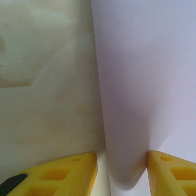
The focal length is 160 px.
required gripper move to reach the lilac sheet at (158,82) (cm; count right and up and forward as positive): (2, 4, 2)
